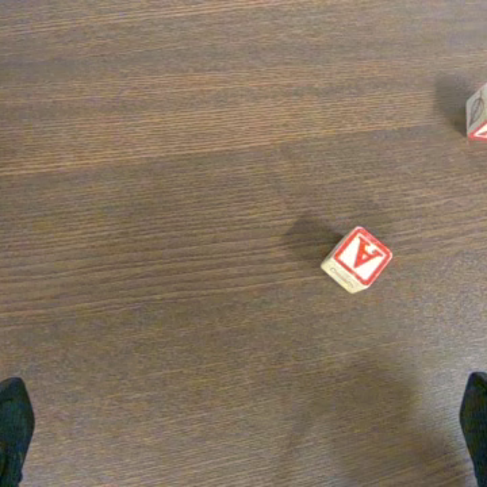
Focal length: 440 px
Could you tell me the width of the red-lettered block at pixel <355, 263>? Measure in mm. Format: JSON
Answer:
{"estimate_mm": 32}
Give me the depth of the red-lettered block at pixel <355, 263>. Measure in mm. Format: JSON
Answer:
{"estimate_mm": 279}
